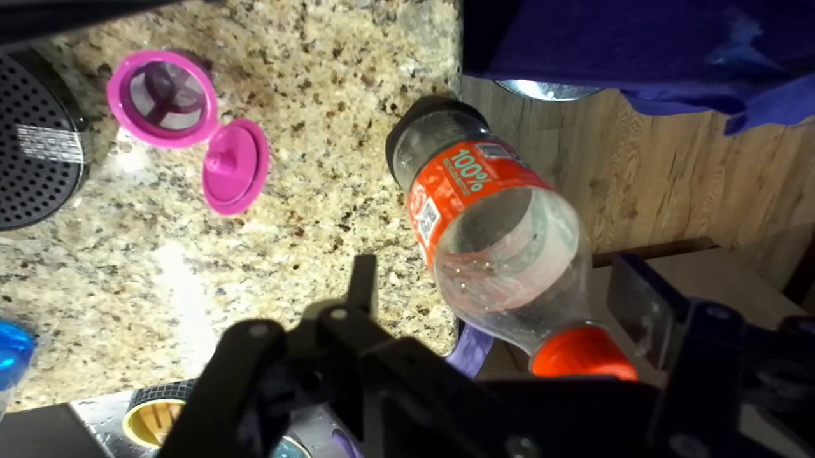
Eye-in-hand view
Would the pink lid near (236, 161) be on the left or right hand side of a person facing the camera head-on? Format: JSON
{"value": "right"}

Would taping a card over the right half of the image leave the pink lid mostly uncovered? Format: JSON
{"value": "yes"}

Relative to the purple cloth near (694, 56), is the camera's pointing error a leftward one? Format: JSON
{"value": "yes"}

